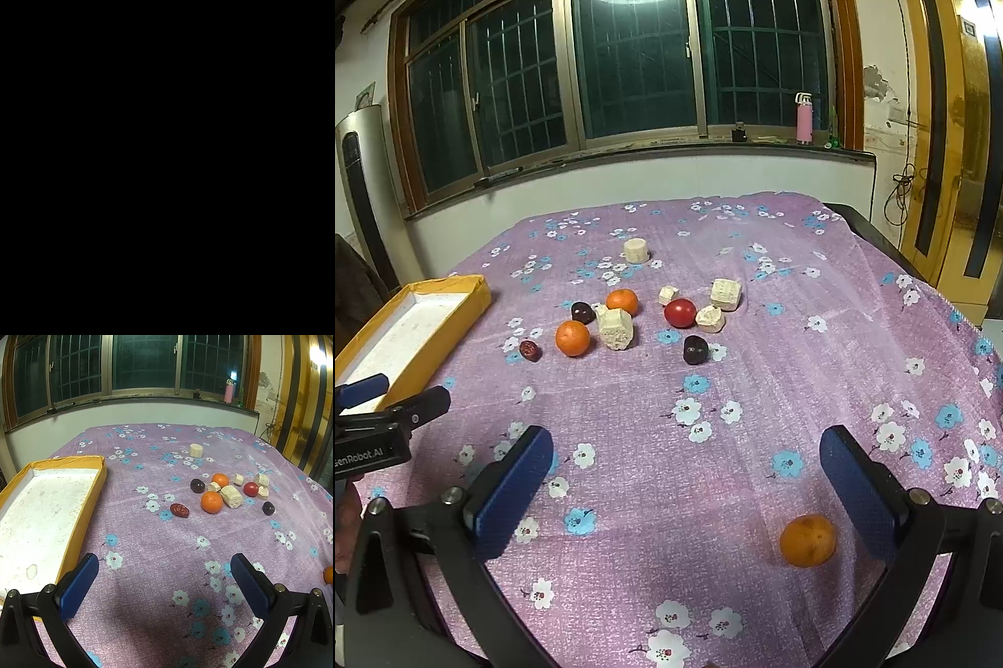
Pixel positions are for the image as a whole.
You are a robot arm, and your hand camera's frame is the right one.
### Would you say the spot at column 666, row 482 sits under 100 mm away from the camera? (Y/N)
N

### The lone orange @ column 808, row 539 and the spot at column 515, row 220: how much farther off is the second one?
1338 mm

### Let me know how far beyond the spot at column 698, row 455 the spot at column 558, row 128 sits along the viewing direction.
1133 mm

### Tell me the distance from the camera to the spot at column 519, row 492.
81 mm

### I want to know how far the spot at column 481, row 176 is from the camera.
1398 mm

### I want to know how far the spot at column 433, row 401 is from the camera.
151 mm

